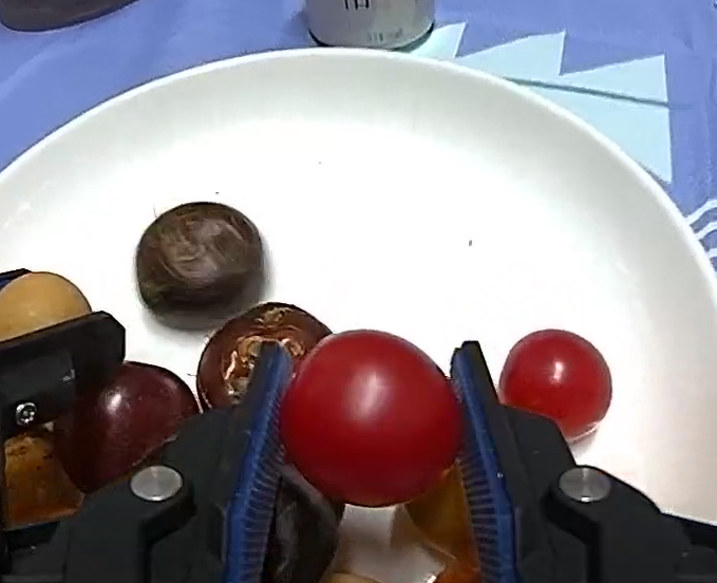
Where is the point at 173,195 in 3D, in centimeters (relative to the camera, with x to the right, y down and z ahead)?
(-7.1, -3.5, 23.9)

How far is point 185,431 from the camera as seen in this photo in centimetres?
9.8

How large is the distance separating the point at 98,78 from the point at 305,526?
0.281 meters

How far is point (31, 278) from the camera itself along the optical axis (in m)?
0.156

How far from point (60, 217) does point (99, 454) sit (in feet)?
0.383

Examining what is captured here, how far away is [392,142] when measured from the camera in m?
0.237

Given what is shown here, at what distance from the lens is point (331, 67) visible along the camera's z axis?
0.238 m

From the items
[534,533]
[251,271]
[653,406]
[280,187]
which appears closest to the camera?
[534,533]

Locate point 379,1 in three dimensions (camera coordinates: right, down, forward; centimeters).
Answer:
(0.9, -13.1, 27.3)

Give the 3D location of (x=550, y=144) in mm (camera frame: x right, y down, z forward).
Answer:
(65, -49, 209)

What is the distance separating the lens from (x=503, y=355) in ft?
0.628

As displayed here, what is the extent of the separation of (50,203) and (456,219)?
151 mm

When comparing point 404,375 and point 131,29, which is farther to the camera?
point 131,29

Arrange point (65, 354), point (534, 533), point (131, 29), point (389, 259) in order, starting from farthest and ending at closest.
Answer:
1. point (131, 29)
2. point (389, 259)
3. point (65, 354)
4. point (534, 533)

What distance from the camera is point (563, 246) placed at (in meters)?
0.204

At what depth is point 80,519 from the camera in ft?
0.241

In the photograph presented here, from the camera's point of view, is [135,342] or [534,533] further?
[135,342]

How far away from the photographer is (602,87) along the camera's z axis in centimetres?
26.9

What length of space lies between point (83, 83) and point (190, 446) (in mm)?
282

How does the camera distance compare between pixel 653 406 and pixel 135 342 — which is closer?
pixel 653 406

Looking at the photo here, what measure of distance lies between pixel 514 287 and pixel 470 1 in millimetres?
193

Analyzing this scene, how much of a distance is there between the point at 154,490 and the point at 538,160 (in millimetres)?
174

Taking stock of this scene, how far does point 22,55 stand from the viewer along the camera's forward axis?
0.343 m
